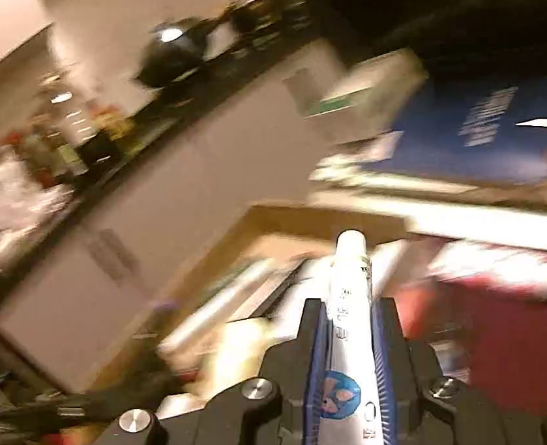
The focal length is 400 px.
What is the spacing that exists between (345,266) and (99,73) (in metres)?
1.504

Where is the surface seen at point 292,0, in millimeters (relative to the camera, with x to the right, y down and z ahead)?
(42, -832, 1355)

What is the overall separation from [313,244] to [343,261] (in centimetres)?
23.3

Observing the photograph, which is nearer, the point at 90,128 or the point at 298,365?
the point at 298,365

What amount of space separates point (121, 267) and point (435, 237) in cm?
92.1

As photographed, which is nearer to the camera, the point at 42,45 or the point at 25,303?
the point at 25,303

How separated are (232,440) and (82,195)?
1046 millimetres

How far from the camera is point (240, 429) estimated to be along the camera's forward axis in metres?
0.071

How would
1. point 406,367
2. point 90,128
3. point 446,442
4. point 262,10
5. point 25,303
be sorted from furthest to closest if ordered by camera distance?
point 262,10, point 90,128, point 25,303, point 406,367, point 446,442

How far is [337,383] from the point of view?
106 mm

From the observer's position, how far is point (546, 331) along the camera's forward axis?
18.8 centimetres

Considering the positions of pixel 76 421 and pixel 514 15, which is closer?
pixel 76 421

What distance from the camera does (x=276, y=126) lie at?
1223mm

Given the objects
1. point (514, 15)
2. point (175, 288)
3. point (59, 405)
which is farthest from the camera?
point (175, 288)

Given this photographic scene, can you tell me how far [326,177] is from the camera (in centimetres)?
41.2

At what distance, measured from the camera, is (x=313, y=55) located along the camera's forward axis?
1244 mm

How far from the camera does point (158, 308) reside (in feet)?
1.231

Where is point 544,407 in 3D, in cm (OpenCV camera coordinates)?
(13.5, 10.0, 15.7)

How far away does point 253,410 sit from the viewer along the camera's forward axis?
0.078 metres

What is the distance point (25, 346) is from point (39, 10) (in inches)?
37.82

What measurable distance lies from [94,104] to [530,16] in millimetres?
1277

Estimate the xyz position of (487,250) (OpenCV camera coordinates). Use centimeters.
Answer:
(14.8, 2.1, 25.0)

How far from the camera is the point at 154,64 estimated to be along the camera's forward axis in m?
1.191
